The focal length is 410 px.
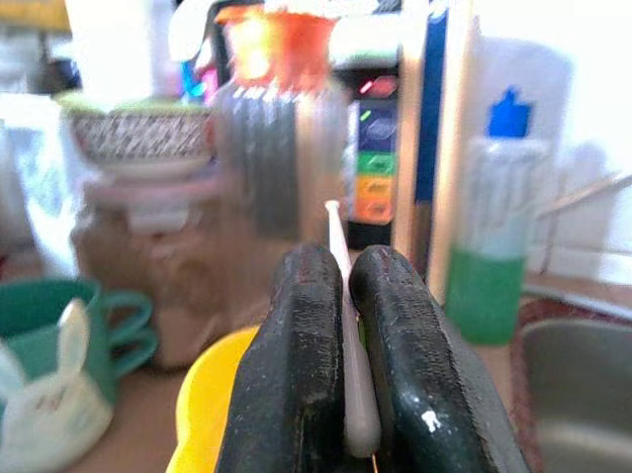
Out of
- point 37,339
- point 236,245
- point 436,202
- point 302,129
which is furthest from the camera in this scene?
point 436,202

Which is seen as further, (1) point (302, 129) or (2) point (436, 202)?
(2) point (436, 202)

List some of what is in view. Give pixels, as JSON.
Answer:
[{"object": "thin white stick", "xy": [348, 327]}]

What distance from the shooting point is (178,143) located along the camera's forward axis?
0.269m

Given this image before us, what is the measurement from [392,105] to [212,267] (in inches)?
7.32

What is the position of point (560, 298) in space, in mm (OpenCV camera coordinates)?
(253, 64, 415)

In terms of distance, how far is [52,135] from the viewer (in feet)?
0.981

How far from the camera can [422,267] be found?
0.350 metres

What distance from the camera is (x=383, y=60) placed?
0.311m

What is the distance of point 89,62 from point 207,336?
0.332 metres

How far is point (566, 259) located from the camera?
0.469 m

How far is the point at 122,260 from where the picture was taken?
27.5 cm

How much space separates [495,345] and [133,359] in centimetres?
28.6

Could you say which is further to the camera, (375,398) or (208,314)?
(208,314)

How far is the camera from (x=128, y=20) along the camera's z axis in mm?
404

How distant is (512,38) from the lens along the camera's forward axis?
1.413 ft

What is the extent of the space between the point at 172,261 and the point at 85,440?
0.371 feet

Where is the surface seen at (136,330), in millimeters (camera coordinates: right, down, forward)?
(-117, 61, 263)
